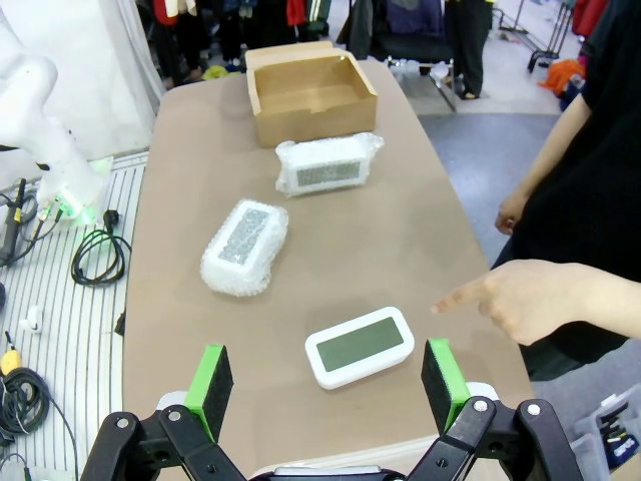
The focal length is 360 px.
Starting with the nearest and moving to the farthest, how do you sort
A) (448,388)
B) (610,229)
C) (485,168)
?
(448,388), (610,229), (485,168)

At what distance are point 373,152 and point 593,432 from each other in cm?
142.1

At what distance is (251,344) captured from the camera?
1.652ft

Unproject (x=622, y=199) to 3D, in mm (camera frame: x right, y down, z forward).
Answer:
(399, -63, 364)

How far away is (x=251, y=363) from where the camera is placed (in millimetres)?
489

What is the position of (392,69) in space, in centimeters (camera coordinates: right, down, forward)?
(51.7, -130.6, 243.7)

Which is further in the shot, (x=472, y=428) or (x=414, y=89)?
(x=414, y=89)

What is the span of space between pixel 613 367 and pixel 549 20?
14.234 ft

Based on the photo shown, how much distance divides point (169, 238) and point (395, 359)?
0.422 meters

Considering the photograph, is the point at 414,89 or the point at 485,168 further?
the point at 414,89

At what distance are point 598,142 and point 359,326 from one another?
1.457 feet

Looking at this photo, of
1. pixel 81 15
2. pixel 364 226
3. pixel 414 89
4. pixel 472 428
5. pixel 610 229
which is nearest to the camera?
pixel 472 428

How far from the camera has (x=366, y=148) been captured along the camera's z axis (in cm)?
59.6

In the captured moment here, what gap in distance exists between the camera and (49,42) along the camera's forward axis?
1.193 m

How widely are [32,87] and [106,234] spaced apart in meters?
0.382

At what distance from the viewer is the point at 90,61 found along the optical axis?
1370 millimetres

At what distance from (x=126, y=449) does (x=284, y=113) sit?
0.650 meters

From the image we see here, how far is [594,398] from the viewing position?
1.224 m

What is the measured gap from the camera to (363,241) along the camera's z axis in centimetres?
59.3

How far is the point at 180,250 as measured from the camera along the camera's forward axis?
591 millimetres

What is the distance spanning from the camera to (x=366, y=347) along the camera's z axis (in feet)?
1.487

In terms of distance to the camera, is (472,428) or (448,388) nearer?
(472,428)

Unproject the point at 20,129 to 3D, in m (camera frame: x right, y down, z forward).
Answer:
(-0.601, -0.235, 0.522)
